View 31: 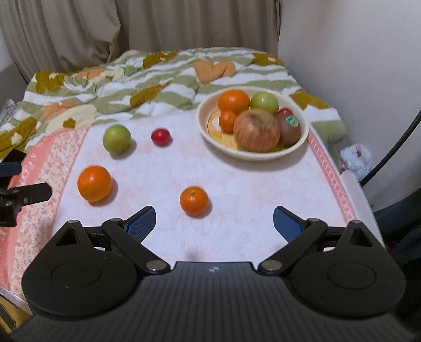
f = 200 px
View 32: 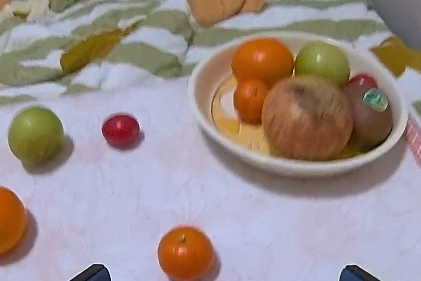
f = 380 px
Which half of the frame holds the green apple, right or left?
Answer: Left
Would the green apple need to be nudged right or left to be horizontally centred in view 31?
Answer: Right
